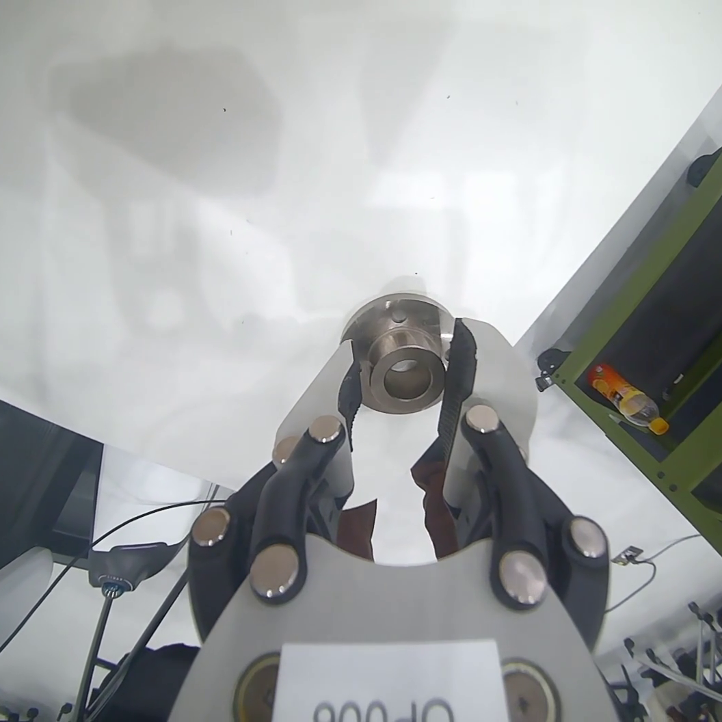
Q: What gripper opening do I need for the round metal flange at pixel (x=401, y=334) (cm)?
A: It's about 3.6 cm across.
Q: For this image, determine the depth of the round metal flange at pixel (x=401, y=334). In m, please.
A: The round metal flange at pixel (x=401, y=334) sits about 0.124 m away.
